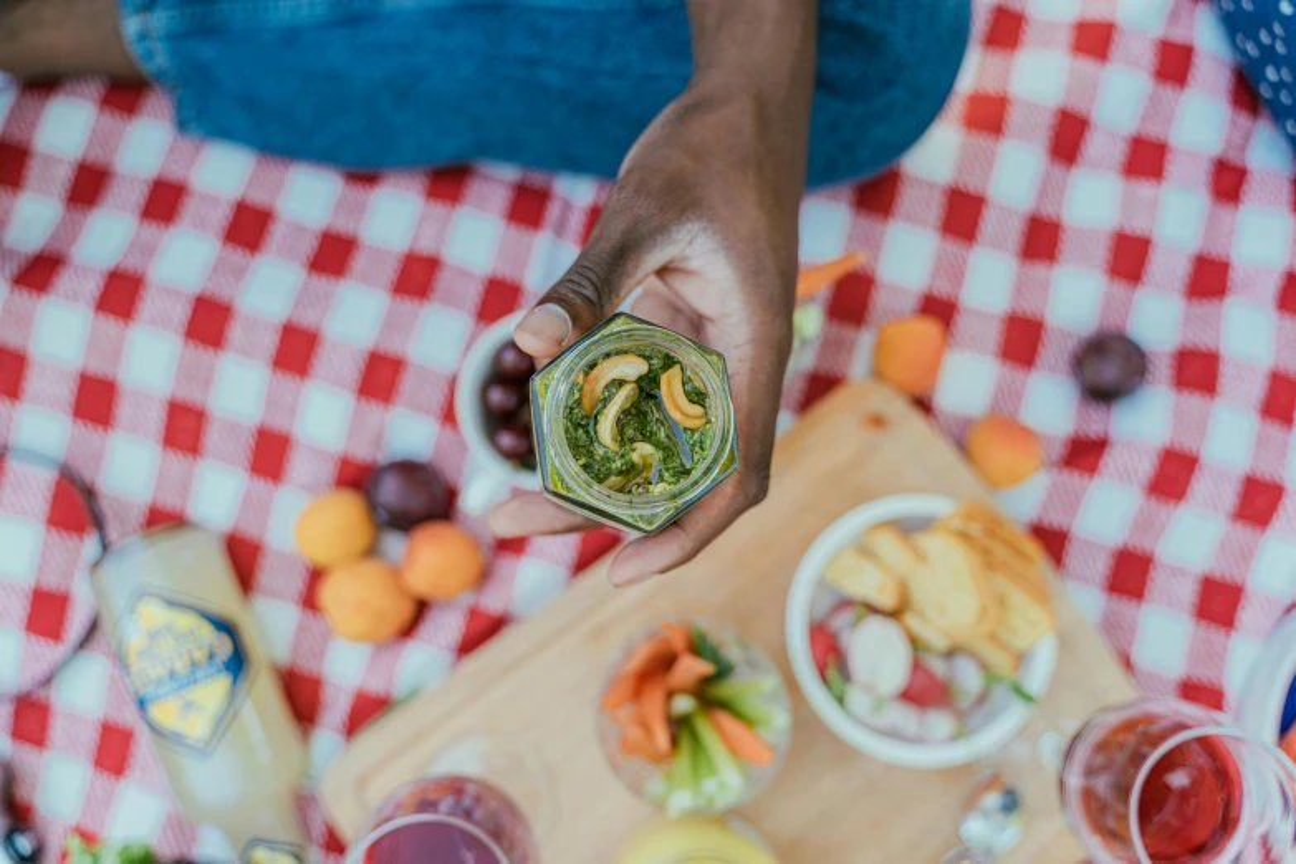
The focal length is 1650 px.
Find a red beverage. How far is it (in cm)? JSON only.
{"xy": [1166, 793], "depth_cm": 77.0}
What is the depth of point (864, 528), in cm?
81.3
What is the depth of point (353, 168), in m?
0.889
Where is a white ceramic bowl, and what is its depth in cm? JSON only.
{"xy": [823, 598], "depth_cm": 81.5}
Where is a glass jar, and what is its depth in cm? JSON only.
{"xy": [568, 391], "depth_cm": 61.7}
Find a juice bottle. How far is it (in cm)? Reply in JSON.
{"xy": [204, 687], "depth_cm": 81.5}
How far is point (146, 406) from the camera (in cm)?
86.7
